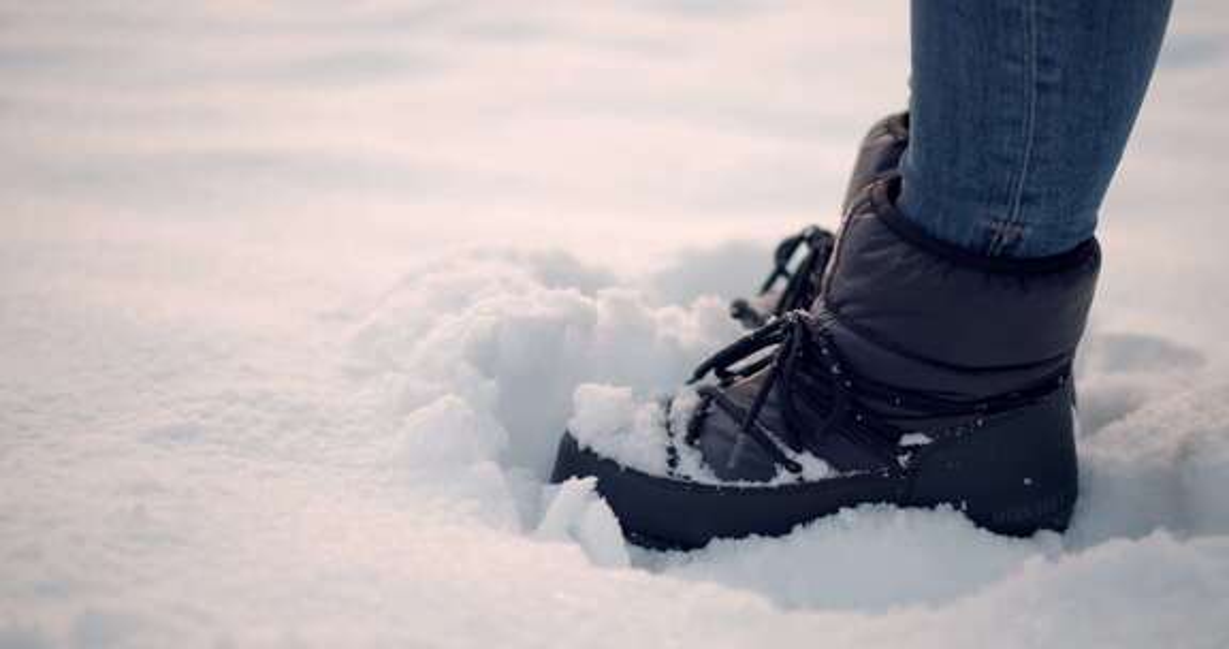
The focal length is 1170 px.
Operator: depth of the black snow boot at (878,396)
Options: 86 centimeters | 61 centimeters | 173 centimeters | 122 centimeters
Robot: 61 centimeters
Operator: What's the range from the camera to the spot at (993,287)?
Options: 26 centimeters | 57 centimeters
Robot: 57 centimeters
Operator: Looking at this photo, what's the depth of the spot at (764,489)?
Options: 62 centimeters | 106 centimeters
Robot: 62 centimeters
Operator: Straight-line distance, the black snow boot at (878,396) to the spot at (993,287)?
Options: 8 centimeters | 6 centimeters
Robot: 8 centimeters
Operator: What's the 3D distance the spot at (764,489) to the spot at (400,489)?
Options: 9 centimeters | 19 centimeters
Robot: 19 centimeters
